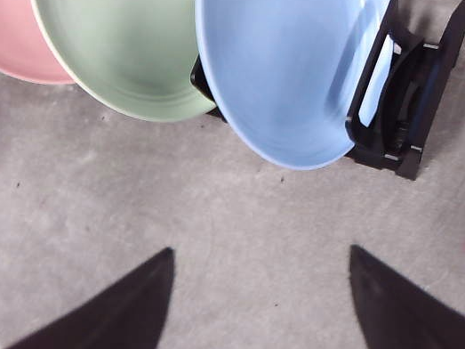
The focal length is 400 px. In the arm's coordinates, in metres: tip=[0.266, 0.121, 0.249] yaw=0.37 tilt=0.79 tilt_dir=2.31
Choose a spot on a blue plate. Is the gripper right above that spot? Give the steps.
Blue plate: at (287, 49)
Where the gripper would land: (350, 292)
Gap right in the picture ≈ -0.024 m
Gap up in the picture ≈ 0.167 m
Picture right, in the arm's axes = (cos(yaw), sin(yaw)) = (cos(0.37), sin(0.37)) = (0.932, 0.362)
Picture up, in the arm's axes = (-sin(yaw), cos(yaw)) = (-0.362, 0.932)
Move = gap right × picture right + gap up × picture up = -0.024 × (0.932, 0.362) + 0.167 × (-0.362, 0.932) = (-0.083, 0.147) m
Target = tip + move = (0.266, 0.121) + (-0.083, 0.147) = (0.183, 0.268) m
Distance to move = √((-0.083)² + 0.147²) = 0.169 m
Lined up (within 0.02 m)? 0.169 ≥ 0.02, so no
